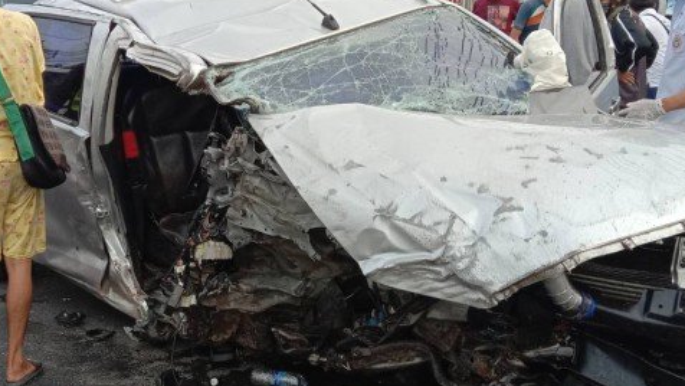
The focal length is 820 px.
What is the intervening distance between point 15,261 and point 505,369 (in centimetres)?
231

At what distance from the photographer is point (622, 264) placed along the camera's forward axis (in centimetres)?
268

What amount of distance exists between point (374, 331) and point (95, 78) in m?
1.86

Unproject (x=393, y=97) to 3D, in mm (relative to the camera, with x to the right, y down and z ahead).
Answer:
(220, -417, 3586)

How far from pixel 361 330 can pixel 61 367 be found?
6.21ft

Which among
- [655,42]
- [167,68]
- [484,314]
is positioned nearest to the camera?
[484,314]

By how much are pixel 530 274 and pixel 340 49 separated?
5.98ft

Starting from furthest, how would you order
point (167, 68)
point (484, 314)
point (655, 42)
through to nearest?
1. point (655, 42)
2. point (167, 68)
3. point (484, 314)

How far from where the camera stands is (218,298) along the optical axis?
3.00 metres

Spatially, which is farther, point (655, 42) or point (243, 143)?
point (655, 42)

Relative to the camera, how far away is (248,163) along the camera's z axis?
9.57ft

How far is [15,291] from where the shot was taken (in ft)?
12.2

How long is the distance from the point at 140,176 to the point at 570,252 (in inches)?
92.1

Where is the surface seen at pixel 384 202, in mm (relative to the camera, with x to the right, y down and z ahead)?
(130, 29, 2546)

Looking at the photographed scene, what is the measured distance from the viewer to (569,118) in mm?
3471

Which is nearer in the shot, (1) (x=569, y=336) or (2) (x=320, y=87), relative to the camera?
(1) (x=569, y=336)

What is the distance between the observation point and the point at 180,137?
417cm

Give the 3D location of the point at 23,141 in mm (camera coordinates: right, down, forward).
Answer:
(-1415, -227, 3542)

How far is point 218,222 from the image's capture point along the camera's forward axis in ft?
9.86

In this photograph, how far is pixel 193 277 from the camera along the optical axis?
3044 mm

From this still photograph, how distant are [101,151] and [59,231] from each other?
2.45 ft

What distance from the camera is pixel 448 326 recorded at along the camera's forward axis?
2.73 metres

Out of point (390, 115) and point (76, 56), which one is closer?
point (390, 115)
